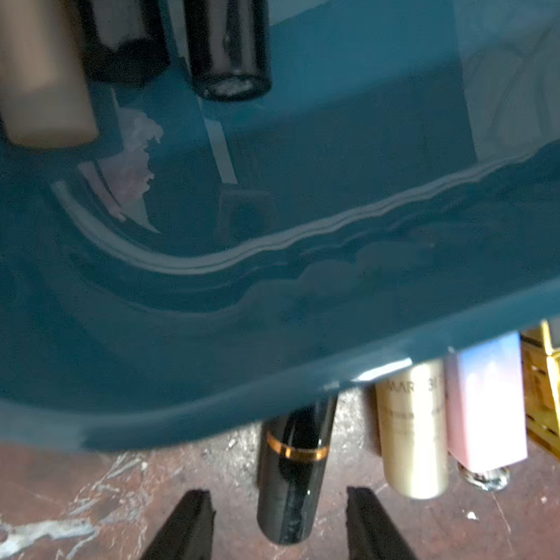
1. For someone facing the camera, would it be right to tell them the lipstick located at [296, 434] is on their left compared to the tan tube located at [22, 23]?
yes
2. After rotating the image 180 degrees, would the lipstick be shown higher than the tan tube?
yes
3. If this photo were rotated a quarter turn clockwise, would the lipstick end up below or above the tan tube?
below
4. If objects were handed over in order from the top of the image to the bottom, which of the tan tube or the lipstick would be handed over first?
the tan tube
